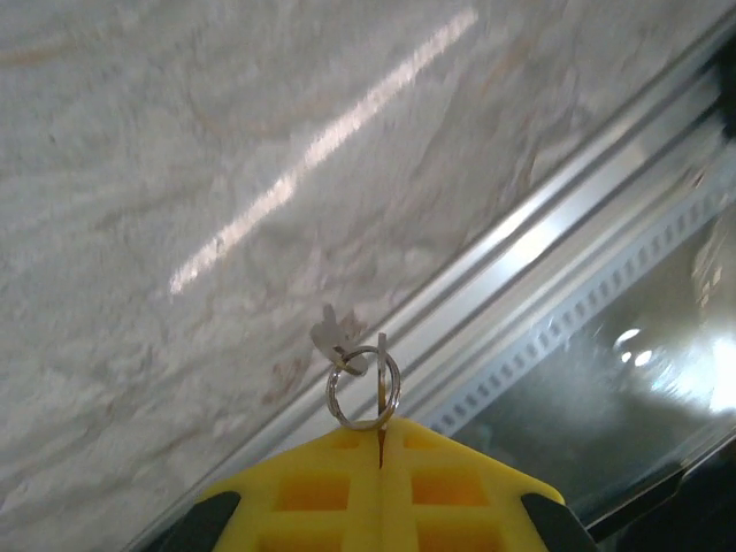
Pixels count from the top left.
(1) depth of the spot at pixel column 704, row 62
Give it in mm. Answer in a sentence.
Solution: From the lens, the spot at pixel column 704, row 62 is about 232 mm away.
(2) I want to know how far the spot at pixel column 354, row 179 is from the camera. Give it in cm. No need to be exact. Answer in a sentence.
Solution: The distance from the camera to the spot at pixel column 354, row 179 is 19 cm.
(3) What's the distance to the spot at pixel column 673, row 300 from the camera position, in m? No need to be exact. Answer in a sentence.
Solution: Measured from the camera, the spot at pixel column 673, row 300 is 0.35 m away.
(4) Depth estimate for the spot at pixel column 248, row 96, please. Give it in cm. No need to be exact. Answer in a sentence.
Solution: The camera is separated from the spot at pixel column 248, row 96 by 16 cm.
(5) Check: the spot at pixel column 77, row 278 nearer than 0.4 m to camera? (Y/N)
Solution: Y.
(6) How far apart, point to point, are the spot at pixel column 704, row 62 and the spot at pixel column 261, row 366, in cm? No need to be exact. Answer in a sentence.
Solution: The direct distance between the spot at pixel column 704, row 62 and the spot at pixel column 261, row 366 works out to 28 cm.
